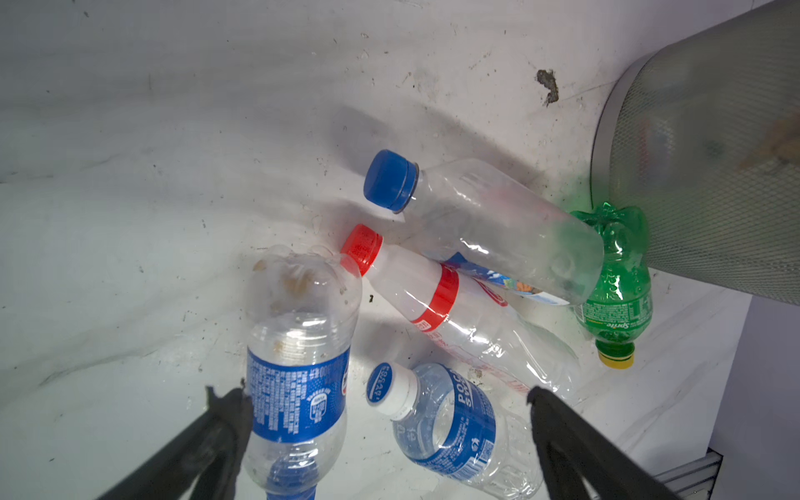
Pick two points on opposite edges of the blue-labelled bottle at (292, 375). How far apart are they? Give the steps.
Actual size ≈ 5.1 cm
Edge pixels: (245, 374), (346, 377)
Size in pixels = √((346 − 245)² + (377 − 374)²) = 101 px
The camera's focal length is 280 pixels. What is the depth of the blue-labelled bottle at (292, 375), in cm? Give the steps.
Distance from the camera = focal length × actual size / size in pixels = 280 × 5.1 / 101 = 14.1 cm
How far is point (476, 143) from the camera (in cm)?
22.1
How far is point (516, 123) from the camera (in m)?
0.233
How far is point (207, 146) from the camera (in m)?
0.156
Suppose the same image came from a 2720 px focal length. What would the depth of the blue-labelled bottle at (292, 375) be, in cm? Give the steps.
Distance from the camera = focal length × actual size / size in pixels = 2720 × 5.1 / 101 = 137.3 cm
